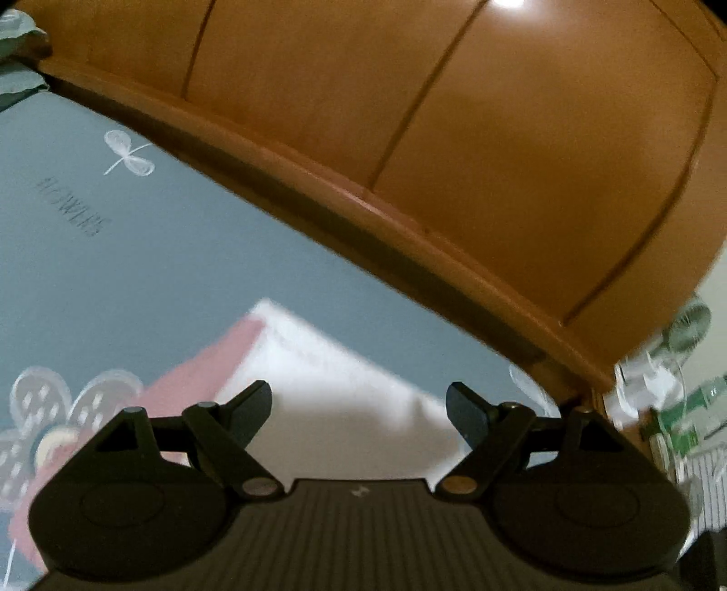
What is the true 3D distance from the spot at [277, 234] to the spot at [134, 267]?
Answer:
About 155 mm
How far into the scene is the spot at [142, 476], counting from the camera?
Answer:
About 56 mm
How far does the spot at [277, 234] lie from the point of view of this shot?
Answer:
About 348 mm
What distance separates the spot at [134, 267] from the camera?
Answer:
About 251 mm
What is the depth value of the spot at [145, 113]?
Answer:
About 313 mm
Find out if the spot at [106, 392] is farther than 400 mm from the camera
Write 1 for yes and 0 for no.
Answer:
0
